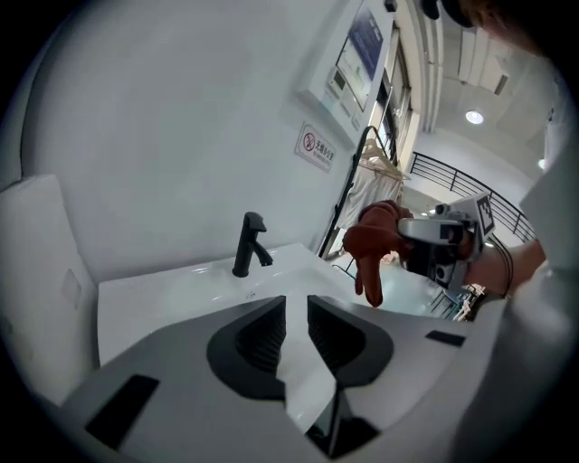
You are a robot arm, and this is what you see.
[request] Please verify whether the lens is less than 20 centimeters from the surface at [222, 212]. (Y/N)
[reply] N
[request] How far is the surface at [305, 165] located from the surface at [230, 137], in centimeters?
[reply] 29.2 centimeters
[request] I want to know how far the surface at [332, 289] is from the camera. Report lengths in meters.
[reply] 0.462 meters
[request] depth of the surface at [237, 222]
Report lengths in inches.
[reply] 15.3 inches
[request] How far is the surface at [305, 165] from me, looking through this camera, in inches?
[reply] 18.9 inches
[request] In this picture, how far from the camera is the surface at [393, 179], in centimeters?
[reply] 78.2 centimeters
